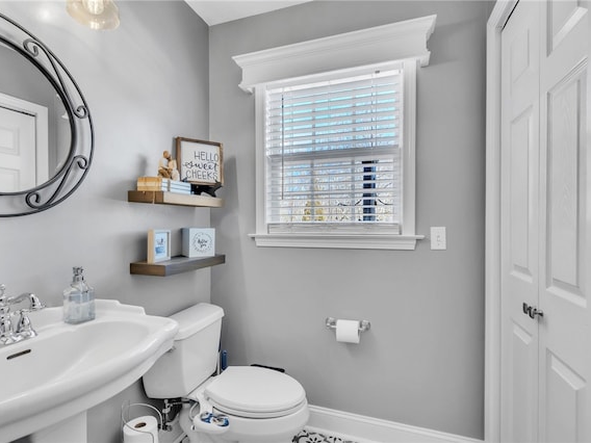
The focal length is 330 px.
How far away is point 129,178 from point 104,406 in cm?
97

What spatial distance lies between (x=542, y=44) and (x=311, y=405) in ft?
6.36

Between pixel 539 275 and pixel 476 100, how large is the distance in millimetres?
914

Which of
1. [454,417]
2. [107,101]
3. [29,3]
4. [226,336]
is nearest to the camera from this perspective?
[29,3]

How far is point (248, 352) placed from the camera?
2.00 m

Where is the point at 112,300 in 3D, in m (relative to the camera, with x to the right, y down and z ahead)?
(-0.78, 0.33, 1.38)

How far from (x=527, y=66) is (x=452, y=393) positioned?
1.49m

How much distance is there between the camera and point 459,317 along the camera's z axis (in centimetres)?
164

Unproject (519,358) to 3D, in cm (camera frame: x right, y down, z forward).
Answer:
(87, 53, 129)

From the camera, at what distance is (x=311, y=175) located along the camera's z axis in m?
1.88

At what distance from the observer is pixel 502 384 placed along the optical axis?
149 centimetres

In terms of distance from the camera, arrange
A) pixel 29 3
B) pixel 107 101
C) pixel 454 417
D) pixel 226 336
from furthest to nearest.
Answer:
pixel 226 336 > pixel 454 417 > pixel 107 101 > pixel 29 3

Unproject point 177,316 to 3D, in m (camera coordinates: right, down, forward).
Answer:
(-0.60, 0.48, 1.65)

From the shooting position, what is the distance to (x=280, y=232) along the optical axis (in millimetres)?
1934

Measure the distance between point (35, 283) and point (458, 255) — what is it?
1.77 meters

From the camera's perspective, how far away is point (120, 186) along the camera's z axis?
1.44 meters

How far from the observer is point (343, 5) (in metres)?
1.81

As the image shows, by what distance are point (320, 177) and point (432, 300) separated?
87 centimetres

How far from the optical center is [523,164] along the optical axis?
125 centimetres

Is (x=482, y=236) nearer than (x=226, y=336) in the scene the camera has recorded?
Yes

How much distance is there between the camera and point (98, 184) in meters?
1.34

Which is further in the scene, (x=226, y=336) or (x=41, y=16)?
(x=226, y=336)

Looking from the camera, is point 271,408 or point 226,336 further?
point 226,336
